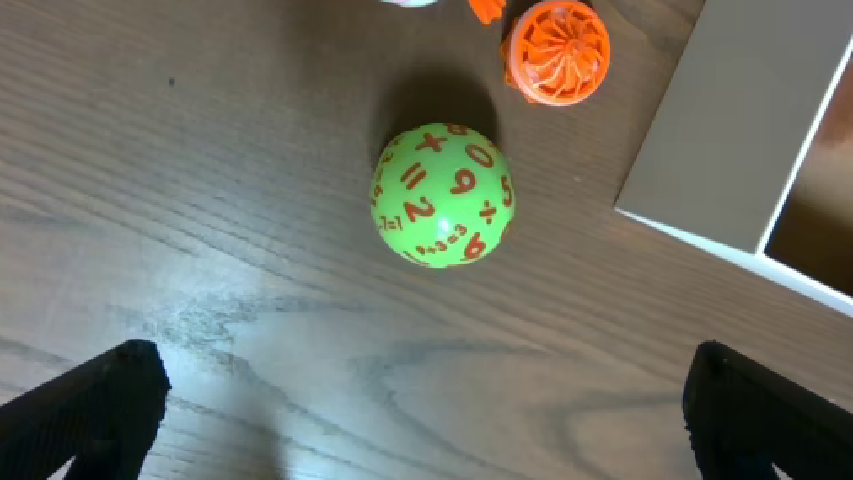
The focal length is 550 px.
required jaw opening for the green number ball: 6 cm.
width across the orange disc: 5 cm.
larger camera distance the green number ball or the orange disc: The orange disc.
